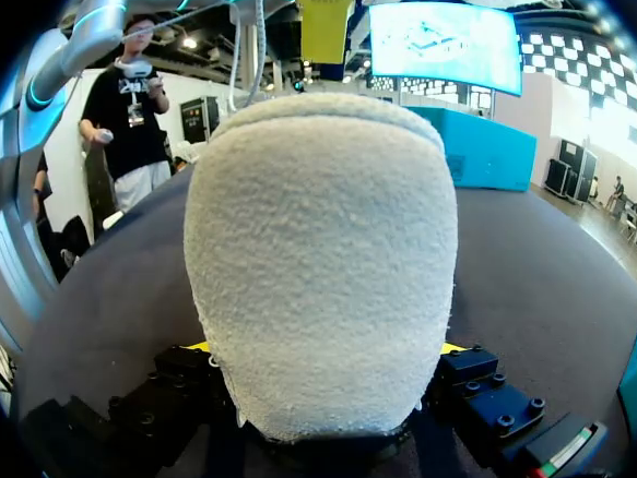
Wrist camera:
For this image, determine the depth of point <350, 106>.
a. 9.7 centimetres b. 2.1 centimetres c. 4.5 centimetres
c.
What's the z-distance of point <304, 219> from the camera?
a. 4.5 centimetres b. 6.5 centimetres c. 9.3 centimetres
a.
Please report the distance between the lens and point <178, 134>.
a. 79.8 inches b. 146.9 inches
b.
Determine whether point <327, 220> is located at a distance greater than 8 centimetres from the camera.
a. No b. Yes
a.
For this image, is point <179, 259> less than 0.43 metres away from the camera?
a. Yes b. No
a.
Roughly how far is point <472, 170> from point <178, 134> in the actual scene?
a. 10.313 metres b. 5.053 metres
b.
